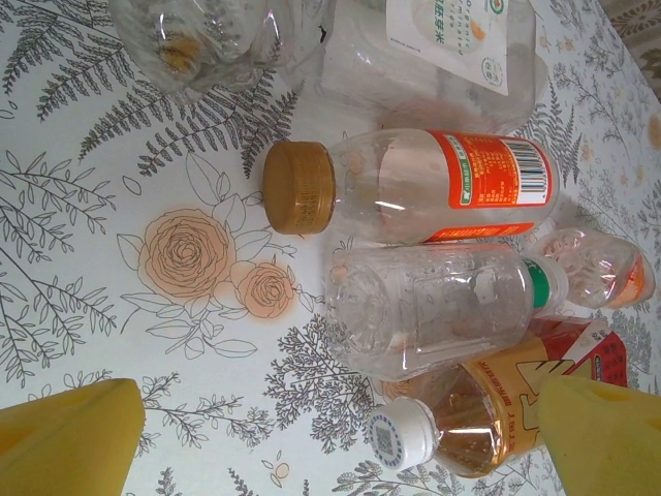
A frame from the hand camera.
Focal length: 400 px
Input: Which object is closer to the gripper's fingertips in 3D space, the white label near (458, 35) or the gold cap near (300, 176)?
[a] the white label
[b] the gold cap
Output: b
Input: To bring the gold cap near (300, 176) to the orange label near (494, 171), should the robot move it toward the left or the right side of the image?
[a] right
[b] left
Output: a
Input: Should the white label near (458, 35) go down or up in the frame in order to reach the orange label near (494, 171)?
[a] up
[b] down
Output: b
